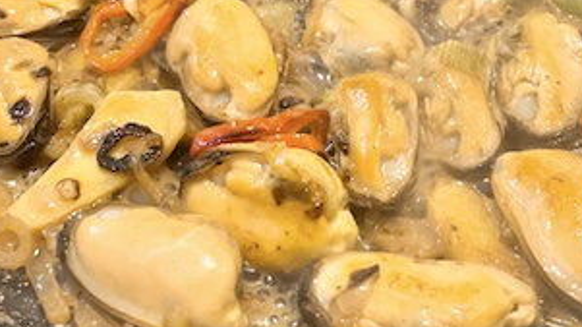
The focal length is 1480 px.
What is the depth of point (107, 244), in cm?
28.6
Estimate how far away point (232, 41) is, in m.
0.327
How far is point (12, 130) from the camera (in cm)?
31.2
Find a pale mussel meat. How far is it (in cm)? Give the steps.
Pixel: (418, 312)
Edge pixels: (302, 293), (532, 324)
Size in pixels = sqrt((532 - 302)^2 + (324 - 293)^2) = 232 px
Actual size: about 4.4 cm
Depth = focal length * actual size / size in pixels = 1480 * 4.4 / 232 = 28.1 cm
